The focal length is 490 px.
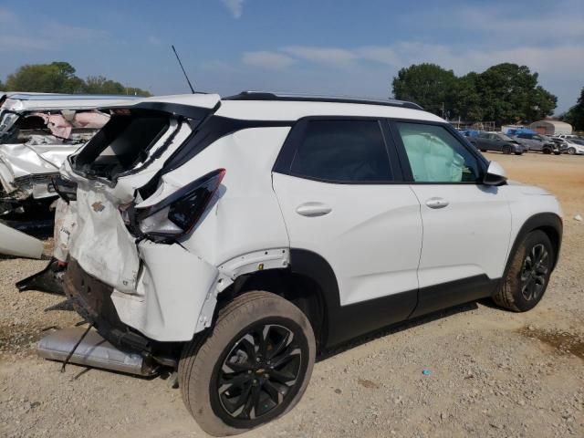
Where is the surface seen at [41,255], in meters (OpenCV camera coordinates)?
(-2.96, 0.43, 5.76)

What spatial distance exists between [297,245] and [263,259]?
22cm

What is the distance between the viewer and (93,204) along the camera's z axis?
2.87 metres

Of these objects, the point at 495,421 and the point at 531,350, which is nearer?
the point at 495,421

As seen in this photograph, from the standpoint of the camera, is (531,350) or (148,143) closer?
(148,143)

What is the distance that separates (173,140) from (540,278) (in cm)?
373

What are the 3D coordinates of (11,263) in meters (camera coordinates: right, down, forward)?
(-3.24, 0.51, 5.62)

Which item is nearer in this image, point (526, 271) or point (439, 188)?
point (439, 188)

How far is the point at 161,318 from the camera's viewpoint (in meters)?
2.31

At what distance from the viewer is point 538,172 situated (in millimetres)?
19469

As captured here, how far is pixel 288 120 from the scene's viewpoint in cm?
288

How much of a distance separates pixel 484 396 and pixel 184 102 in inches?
104

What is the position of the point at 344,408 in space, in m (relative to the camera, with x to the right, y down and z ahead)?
(0.33, 1.18, 3.03)

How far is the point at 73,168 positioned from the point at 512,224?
3.40m

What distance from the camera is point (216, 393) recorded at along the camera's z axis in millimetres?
2531

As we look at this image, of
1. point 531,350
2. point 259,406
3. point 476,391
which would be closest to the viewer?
point 259,406

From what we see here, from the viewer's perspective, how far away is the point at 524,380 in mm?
3410

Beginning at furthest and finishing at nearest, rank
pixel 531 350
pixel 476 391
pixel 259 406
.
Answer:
pixel 531 350, pixel 476 391, pixel 259 406

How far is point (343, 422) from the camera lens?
289 centimetres

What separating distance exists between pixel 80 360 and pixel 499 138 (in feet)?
111

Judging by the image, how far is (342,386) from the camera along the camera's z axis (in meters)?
3.26

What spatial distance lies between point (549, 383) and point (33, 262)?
17.6 feet

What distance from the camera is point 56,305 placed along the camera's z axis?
14.3 feet
